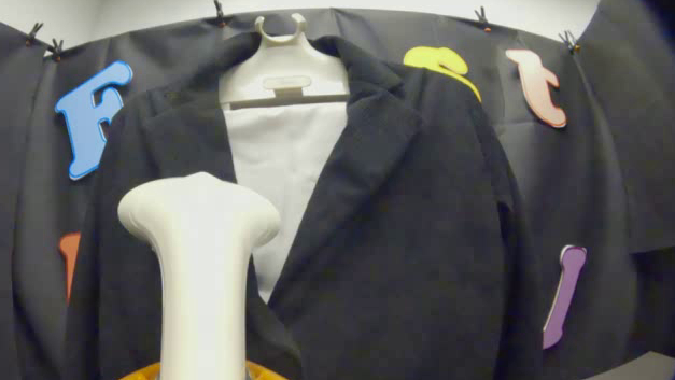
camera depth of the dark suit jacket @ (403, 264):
0.264 metres.
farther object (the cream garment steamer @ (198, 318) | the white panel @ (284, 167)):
The white panel.
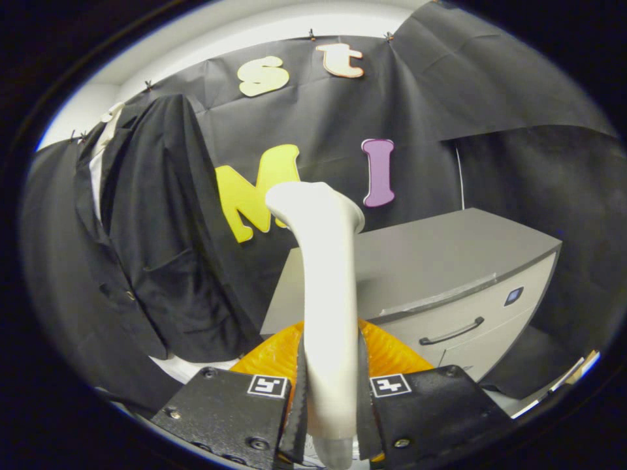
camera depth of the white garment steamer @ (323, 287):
0.125 metres.
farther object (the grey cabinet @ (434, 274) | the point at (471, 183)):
The point at (471, 183).
